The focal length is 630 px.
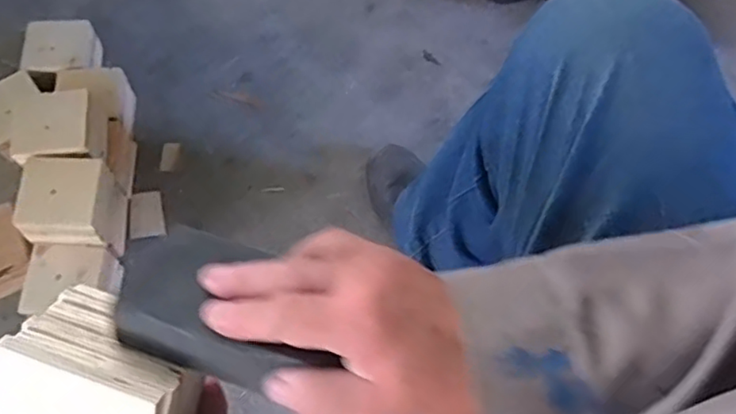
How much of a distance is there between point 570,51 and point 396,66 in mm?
611

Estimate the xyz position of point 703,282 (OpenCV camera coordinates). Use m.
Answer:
(0.170, 0.038, 0.320)

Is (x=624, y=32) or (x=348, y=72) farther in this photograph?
(x=348, y=72)

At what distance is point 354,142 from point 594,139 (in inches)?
22.70

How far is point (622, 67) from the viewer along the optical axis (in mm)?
431

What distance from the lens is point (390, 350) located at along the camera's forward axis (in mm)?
291

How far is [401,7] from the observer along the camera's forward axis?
1.089m

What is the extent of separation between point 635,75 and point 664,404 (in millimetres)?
236

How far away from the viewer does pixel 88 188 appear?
79.1cm

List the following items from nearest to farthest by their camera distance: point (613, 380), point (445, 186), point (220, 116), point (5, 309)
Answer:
1. point (613, 380)
2. point (445, 186)
3. point (5, 309)
4. point (220, 116)

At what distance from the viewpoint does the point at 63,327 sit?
35.4 cm

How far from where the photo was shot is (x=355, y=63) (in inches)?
41.03

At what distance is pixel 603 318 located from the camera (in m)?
0.309

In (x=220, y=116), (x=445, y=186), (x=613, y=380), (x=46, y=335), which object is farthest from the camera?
(x=220, y=116)

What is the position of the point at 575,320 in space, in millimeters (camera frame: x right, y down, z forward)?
(100, 55, 304)

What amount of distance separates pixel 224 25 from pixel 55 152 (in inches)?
15.39

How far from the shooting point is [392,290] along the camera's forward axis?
306 millimetres

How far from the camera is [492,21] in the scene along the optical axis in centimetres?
106.2

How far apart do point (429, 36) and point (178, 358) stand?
832mm

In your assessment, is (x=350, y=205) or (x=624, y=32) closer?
(x=624, y=32)

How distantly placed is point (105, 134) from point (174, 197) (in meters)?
0.130

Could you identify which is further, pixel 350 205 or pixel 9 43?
pixel 9 43

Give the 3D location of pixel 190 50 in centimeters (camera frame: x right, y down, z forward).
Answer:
(-29.3, -25.9, 104.2)
